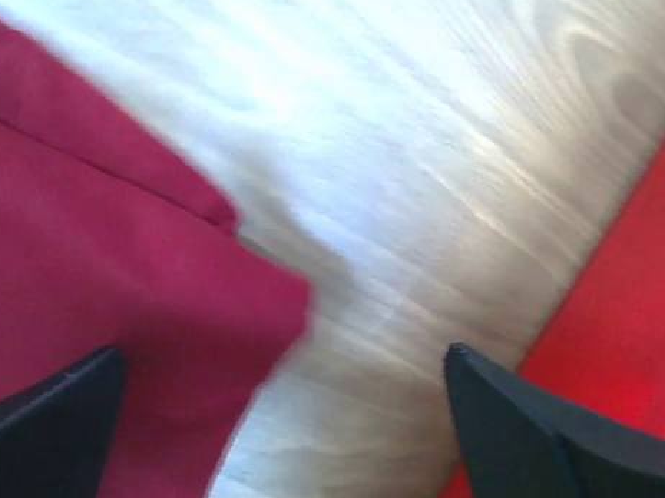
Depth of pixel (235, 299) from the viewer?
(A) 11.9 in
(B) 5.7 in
(B) 5.7 in
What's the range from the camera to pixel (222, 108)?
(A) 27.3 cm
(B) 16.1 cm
(B) 16.1 cm
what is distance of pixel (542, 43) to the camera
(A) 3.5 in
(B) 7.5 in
(B) 7.5 in
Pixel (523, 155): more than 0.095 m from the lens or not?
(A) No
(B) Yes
(B) Yes
